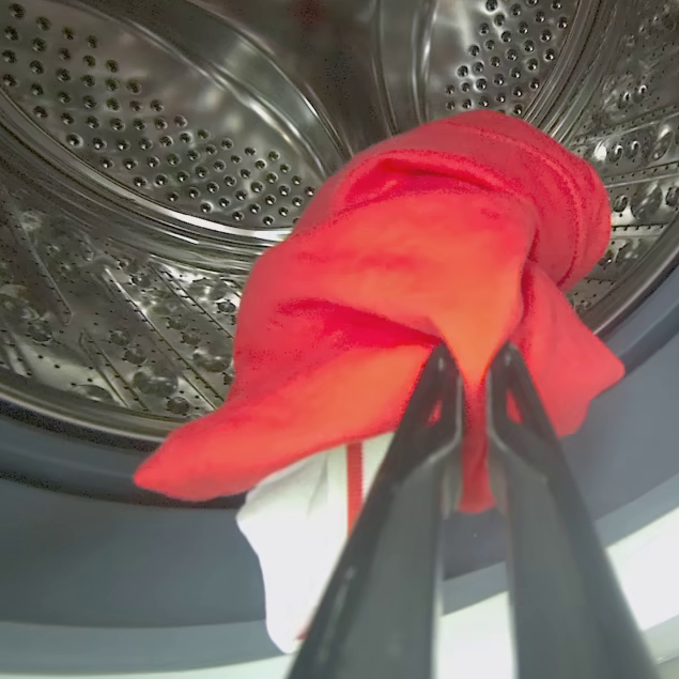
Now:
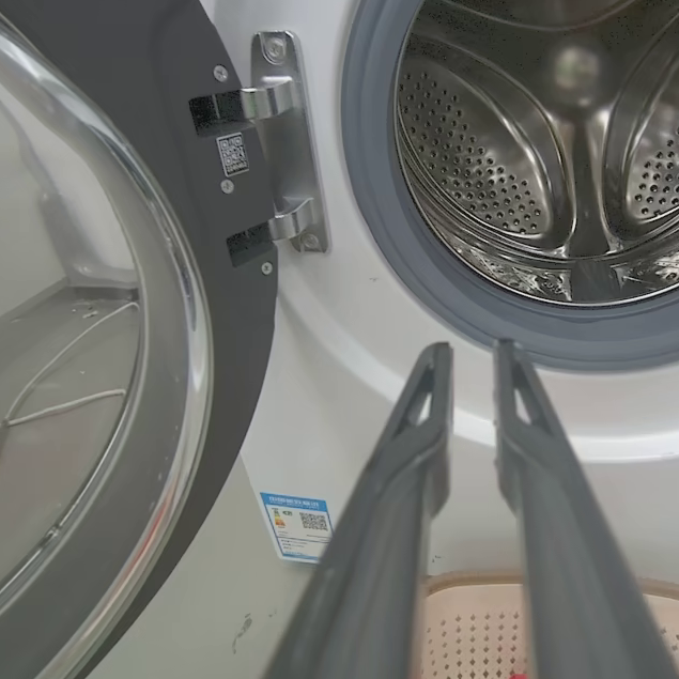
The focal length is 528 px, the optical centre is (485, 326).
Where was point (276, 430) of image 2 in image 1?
out of view
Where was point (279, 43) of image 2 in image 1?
out of view
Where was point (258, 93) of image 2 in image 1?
out of view
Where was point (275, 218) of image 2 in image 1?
out of view
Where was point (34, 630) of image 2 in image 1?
out of view
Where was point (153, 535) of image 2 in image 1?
out of view
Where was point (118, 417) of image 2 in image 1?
out of view
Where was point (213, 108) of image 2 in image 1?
out of view
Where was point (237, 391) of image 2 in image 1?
out of view
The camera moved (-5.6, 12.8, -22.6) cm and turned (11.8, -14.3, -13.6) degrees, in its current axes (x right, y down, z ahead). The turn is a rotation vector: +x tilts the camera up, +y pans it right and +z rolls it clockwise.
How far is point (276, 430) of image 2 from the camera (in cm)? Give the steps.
In image 1: out of view, so can't triangulate
Depth ≈ 47.3 cm
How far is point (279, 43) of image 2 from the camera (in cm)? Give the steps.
In image 1: out of view, so can't triangulate
Depth ≈ 31.4 cm
